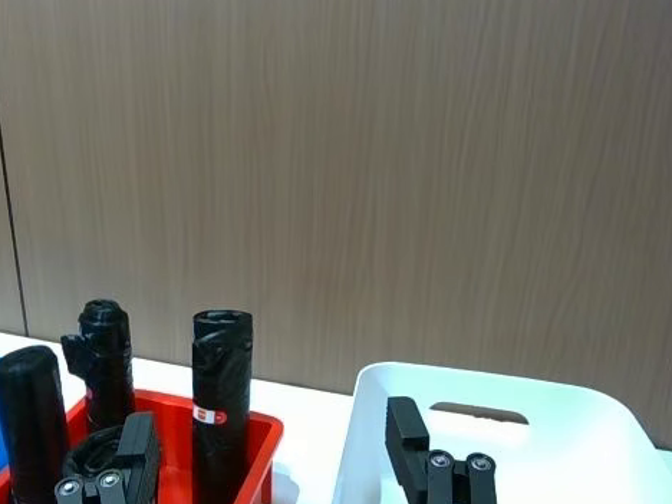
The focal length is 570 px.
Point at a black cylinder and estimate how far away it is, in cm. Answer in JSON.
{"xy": [221, 351], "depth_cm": 41.2}
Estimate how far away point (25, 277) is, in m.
0.71
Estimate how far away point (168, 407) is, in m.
0.48
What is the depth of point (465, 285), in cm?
55.0
